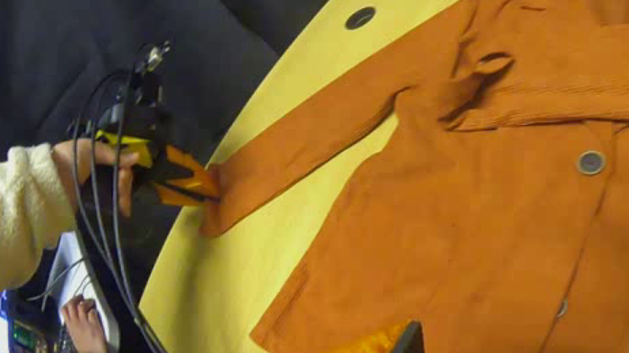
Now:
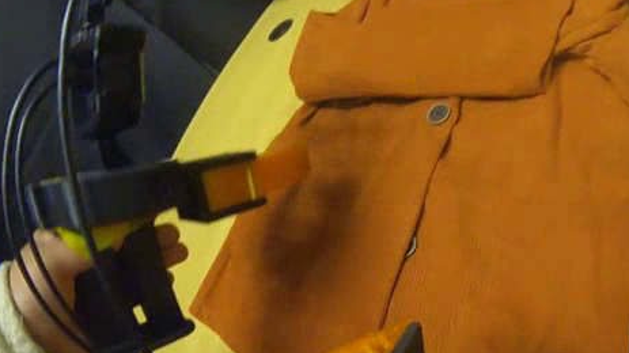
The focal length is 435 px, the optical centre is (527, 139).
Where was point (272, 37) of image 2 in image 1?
[349, 24]
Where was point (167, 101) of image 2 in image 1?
[218, 75]
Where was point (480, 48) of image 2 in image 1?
out of view
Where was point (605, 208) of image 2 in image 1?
out of view
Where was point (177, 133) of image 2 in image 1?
[229, 112]
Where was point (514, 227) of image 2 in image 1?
out of view
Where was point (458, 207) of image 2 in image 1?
[618, 268]
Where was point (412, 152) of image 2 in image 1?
[560, 200]
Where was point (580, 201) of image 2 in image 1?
out of view
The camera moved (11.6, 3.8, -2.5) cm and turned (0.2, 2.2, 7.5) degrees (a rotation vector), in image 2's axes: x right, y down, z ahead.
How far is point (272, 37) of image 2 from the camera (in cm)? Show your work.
In image 1: (349, 24)
Lens distortion: too large to triangulate
Depth ≈ 65.6 cm
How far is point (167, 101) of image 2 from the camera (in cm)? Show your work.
In image 1: (218, 75)
Lens distortion: too large to triangulate
Depth ≈ 73.0 cm
